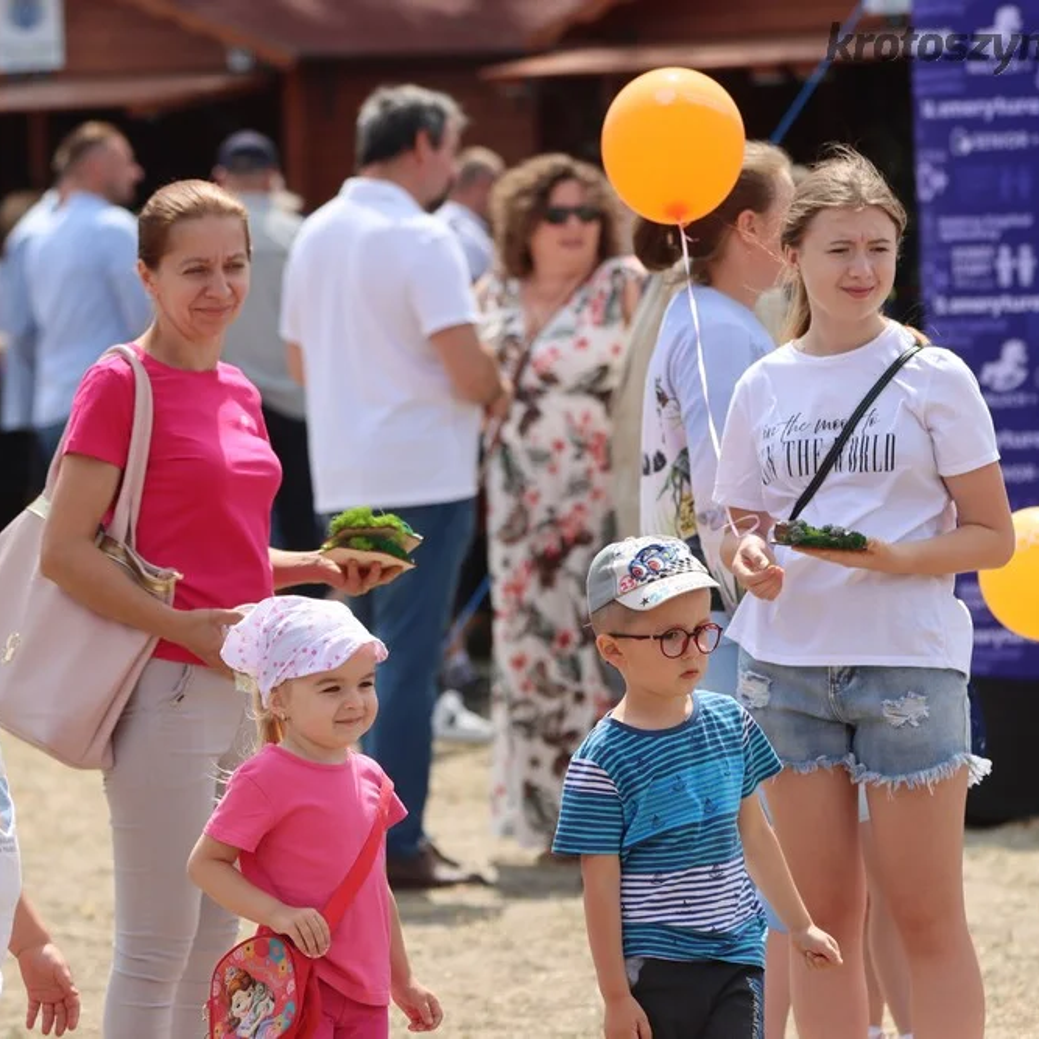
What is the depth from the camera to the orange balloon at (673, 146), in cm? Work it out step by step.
Opposite edges: (677, 67), (677, 227)
True span parallel to the image plane ≈ 32.0 cm
Span in pixels = 227 − 67 = 160 px
Focal length ≈ 4460 px
Depth = focal length × true span / span in pixels = 4460 × 32.0 / 160 = 892.0 cm
